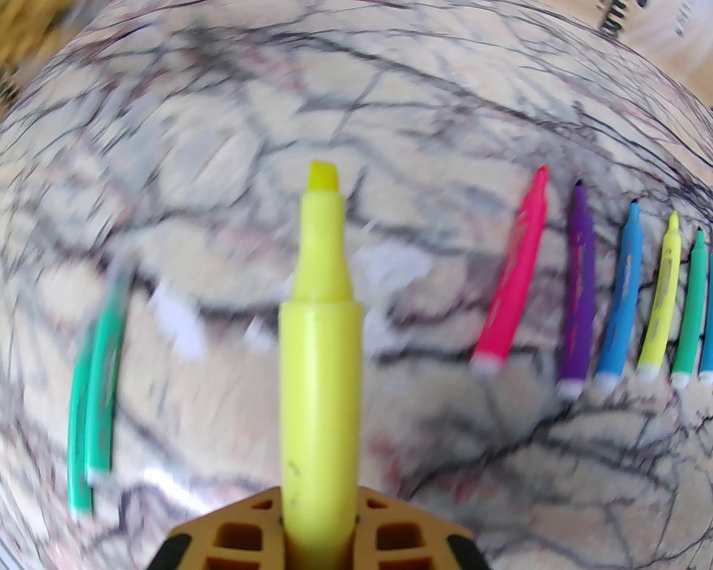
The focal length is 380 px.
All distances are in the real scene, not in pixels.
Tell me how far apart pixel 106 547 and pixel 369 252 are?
0.771 feet

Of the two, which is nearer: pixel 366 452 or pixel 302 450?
pixel 302 450

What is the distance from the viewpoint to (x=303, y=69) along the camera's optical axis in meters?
0.237

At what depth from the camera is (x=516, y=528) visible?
0.129m

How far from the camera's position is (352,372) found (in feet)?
0.210

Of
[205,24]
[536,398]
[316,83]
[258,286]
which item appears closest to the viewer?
[536,398]

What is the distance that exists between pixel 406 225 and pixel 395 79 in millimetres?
116

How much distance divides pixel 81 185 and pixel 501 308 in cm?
29.6

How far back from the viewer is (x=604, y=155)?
0.596ft

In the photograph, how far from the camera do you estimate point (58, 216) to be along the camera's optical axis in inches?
9.22

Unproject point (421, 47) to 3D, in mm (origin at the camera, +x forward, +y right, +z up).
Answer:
(231, 77, 183)

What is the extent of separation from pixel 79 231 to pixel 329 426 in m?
0.247

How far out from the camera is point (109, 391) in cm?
17.4

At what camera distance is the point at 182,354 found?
0.183 meters

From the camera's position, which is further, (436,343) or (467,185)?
(467,185)

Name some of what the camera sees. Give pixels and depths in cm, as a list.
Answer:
- yellow pen [320, 344]: 6.3 cm

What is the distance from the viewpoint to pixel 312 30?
0.838ft

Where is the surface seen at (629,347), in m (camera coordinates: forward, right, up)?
(0.145, 0.167, -0.032)
